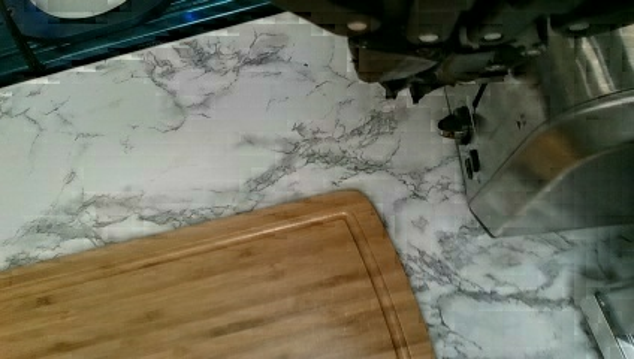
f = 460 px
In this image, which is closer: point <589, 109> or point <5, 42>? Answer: Point <589, 109>
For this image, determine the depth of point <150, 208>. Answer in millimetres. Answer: 395 millimeters
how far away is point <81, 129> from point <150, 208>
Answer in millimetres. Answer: 109 millimeters
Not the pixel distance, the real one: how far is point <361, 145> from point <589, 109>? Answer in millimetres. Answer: 211 millimeters
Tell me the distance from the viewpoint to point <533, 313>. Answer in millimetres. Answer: 344 millimeters
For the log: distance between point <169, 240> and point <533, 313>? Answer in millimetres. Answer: 282 millimeters
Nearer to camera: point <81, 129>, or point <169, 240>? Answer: Point <169, 240>
